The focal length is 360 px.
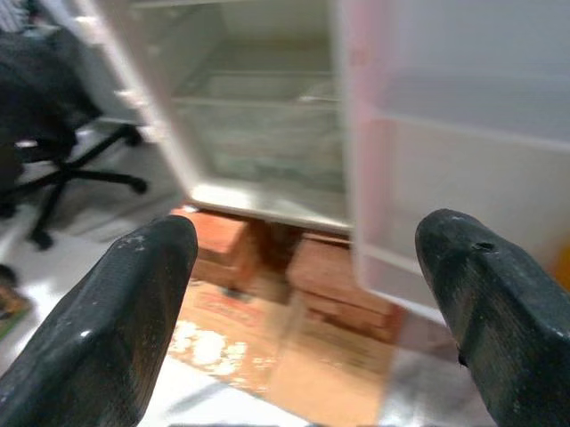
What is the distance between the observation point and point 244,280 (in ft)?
3.024

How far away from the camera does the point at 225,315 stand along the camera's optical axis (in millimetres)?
928

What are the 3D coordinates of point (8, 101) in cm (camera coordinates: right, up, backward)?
(-69.6, 28.1, -89.6)

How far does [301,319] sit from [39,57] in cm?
97.4

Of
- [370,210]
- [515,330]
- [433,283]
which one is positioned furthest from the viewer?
[370,210]

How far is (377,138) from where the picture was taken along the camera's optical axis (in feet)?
1.221

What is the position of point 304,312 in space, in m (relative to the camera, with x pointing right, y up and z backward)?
(0.041, -0.244, -0.891)

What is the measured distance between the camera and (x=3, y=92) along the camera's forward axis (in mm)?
890

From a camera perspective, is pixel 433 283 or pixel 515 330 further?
pixel 433 283

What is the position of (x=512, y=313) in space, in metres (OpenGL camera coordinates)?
(0.039, -0.017, -0.062)

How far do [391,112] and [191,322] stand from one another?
30.96 inches

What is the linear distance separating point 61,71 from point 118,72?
51.9 cm

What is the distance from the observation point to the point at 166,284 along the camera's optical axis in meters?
0.077

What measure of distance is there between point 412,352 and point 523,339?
0.832m

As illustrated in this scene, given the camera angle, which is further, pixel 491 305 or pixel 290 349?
pixel 290 349

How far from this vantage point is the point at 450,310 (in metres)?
0.084

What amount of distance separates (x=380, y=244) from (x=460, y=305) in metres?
0.437

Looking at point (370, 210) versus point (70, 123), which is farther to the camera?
point (70, 123)

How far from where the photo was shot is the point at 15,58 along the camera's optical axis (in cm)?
91.3

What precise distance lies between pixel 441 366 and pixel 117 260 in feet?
2.803

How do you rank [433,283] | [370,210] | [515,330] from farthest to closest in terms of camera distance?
[370,210] → [433,283] → [515,330]

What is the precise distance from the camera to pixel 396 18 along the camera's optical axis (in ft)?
0.928

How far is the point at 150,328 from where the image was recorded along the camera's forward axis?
6.9 centimetres
